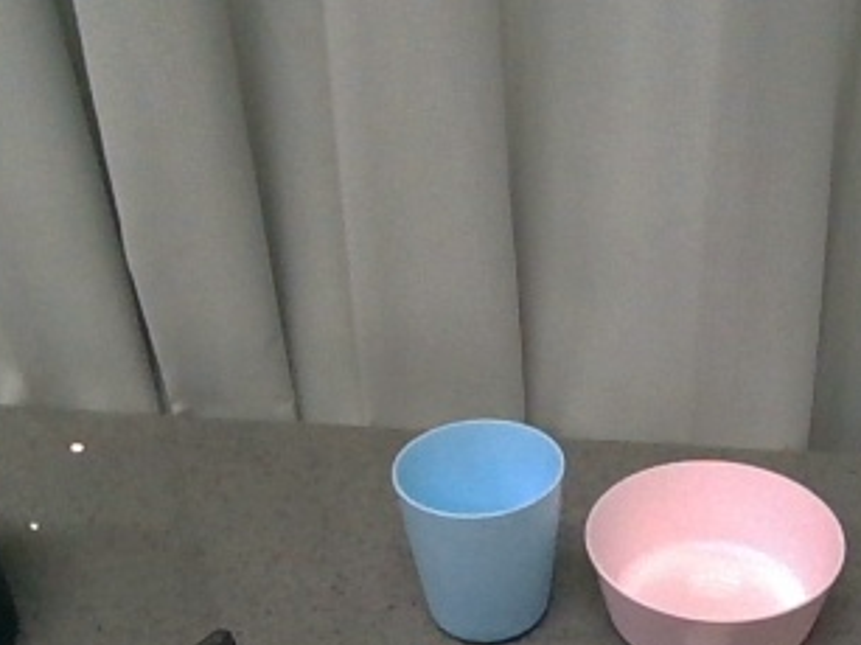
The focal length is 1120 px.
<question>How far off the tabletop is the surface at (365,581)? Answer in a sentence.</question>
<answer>Its height is 0 millimeters.</answer>
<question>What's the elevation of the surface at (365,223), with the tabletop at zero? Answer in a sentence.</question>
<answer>Its height is 141 millimeters.</answer>
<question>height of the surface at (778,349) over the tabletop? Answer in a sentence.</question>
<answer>Its height is 64 millimeters.</answer>
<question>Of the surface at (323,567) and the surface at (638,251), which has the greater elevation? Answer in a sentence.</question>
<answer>It's the surface at (638,251).</answer>
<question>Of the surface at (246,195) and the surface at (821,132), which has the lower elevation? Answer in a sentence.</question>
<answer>The surface at (246,195) is lower.</answer>
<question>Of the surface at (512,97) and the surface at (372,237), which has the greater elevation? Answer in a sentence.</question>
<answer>It's the surface at (512,97).</answer>
